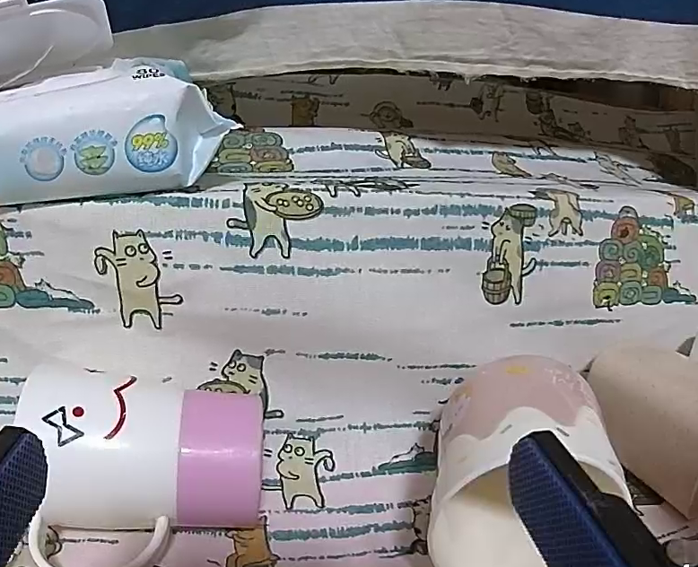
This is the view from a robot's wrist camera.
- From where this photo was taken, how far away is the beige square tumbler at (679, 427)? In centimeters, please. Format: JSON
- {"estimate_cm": 24.6}
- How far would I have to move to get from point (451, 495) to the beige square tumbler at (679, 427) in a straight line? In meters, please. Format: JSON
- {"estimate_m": 0.144}
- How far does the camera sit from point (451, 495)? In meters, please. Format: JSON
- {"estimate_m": 0.197}
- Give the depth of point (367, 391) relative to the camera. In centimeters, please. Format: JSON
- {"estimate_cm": 30.0}
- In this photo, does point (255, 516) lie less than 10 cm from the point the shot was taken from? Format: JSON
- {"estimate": false}
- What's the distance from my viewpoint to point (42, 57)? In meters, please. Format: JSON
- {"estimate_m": 0.241}
